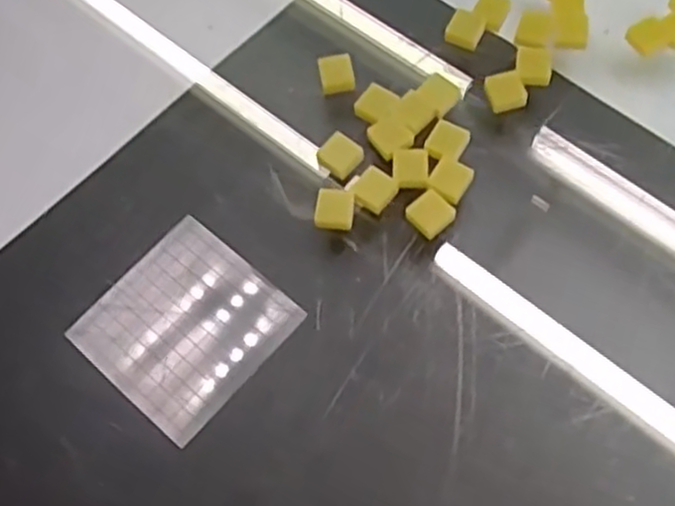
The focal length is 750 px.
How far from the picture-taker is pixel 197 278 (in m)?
2.755

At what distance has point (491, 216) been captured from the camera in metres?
1.015

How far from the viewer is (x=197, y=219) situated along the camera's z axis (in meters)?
2.777

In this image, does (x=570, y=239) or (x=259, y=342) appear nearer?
(x=570, y=239)

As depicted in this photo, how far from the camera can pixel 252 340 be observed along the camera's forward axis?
104.93 inches

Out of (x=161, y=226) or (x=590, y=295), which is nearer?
(x=590, y=295)

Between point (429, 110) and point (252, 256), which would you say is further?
point (252, 256)

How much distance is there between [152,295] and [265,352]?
48.1 centimetres

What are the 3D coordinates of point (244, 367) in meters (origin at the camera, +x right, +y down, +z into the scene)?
(-0.327, 0.405, 2.685)

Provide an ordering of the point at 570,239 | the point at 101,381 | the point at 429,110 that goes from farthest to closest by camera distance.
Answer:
the point at 101,381
the point at 570,239
the point at 429,110

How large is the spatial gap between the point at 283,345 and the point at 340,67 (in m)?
2.488

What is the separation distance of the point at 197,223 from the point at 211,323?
0.378m

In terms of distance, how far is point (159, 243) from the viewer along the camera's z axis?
111.54 inches

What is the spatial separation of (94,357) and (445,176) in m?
2.765

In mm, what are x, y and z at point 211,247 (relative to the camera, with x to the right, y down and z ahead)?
(-458, -20, 2783)

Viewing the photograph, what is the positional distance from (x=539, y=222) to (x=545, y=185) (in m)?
0.053

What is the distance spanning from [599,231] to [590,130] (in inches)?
5.76

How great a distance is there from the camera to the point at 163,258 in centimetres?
283.2

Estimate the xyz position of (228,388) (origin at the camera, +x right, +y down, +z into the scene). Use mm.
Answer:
(-377, 471, 2648)

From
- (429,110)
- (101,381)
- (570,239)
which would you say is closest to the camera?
(429,110)

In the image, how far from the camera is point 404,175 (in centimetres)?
21.8

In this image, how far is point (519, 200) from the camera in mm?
1005

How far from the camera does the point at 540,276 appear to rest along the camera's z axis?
1.031 m
